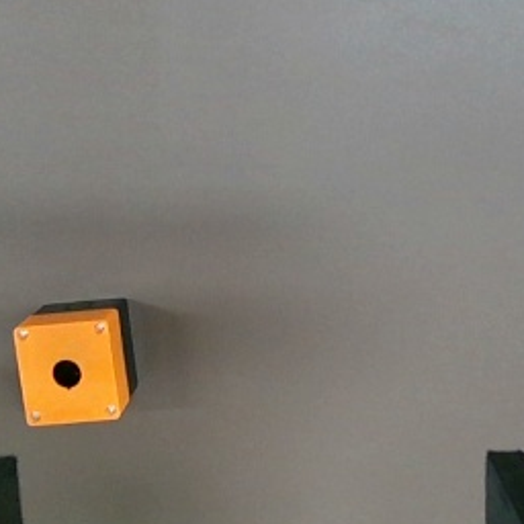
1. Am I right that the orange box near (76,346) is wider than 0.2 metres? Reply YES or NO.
NO
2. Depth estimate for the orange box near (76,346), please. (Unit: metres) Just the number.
0.583
